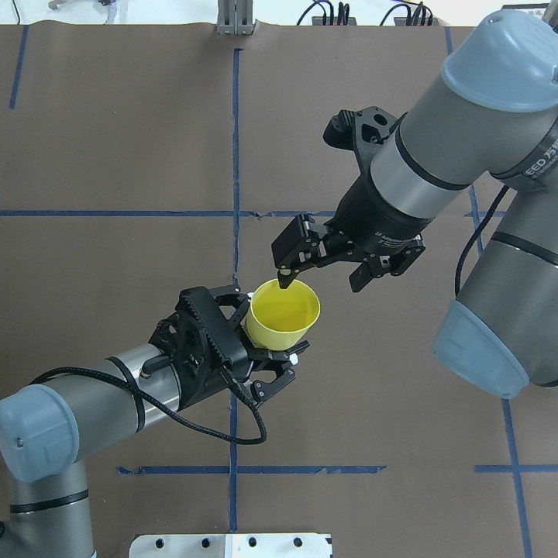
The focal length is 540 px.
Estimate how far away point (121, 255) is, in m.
0.870
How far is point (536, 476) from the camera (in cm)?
75.9
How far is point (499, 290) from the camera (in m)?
0.398
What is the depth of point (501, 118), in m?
0.363
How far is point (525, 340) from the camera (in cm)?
38.9
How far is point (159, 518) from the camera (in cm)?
73.3
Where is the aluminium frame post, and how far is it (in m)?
(234, 17), 0.990 m
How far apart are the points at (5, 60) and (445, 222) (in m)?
0.845
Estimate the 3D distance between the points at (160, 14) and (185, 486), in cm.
98.1
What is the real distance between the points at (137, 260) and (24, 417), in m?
0.456
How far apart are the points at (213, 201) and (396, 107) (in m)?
0.378
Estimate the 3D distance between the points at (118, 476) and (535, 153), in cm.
64.8
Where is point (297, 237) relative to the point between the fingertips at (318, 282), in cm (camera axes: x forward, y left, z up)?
-9.9, 3.3, 4.3
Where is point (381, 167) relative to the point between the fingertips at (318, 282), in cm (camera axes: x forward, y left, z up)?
-16.4, -3.0, 9.6
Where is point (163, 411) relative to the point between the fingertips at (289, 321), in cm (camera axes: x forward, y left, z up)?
-14.1, 12.8, -7.2
